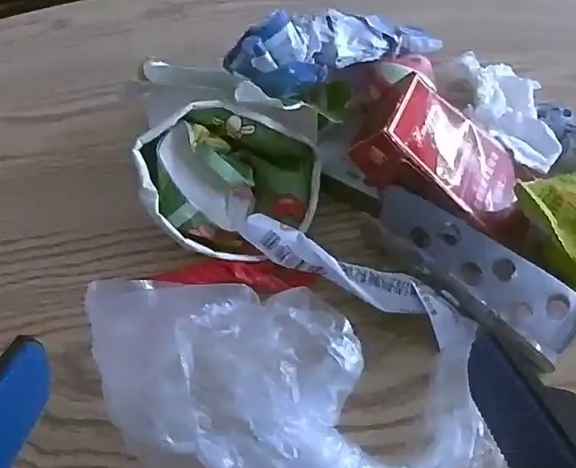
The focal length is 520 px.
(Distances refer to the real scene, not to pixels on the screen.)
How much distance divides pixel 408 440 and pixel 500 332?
2.31 inches

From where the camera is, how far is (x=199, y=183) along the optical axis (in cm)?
22.4

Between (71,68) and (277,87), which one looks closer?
(277,87)

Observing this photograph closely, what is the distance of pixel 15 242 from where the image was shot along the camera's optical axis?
25.3 cm

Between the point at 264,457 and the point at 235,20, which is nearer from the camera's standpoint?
the point at 264,457

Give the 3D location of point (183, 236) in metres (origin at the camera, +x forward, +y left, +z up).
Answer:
(0.214, 0.044, -0.001)

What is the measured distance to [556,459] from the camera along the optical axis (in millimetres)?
72

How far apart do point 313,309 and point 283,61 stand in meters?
0.106

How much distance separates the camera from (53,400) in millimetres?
200

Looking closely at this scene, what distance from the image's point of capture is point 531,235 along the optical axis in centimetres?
21.7

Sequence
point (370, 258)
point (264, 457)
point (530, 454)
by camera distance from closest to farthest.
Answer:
point (530, 454), point (264, 457), point (370, 258)

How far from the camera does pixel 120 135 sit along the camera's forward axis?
30.6 cm

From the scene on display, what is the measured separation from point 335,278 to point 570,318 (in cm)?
10.6

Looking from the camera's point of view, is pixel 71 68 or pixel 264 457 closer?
pixel 264 457

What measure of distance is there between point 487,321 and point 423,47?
153mm

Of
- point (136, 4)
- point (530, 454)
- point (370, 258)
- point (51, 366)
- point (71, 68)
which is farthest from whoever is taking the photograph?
point (136, 4)

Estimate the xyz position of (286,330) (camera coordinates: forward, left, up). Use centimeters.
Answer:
(17.3, 0.0, -3.2)

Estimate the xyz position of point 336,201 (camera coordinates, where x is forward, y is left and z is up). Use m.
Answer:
(0.269, -0.025, 0.017)

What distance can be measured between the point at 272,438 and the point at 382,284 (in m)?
0.086

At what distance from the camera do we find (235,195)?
23.4 centimetres

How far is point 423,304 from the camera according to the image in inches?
8.11

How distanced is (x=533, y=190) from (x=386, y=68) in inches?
3.98

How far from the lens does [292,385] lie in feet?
0.544
